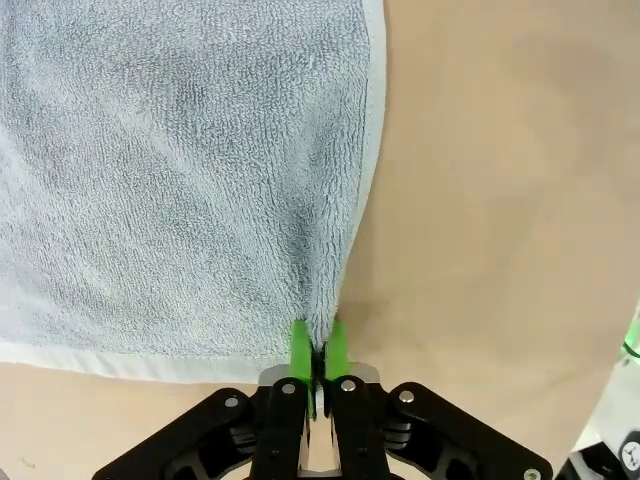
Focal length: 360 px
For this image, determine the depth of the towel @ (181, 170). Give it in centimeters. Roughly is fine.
13

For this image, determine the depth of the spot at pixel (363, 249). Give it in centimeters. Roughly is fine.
14

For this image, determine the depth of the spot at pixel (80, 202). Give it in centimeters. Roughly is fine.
14

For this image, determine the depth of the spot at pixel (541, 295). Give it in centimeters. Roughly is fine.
15

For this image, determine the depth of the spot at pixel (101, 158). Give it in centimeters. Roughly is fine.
13

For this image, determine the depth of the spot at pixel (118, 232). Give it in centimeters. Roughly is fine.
14

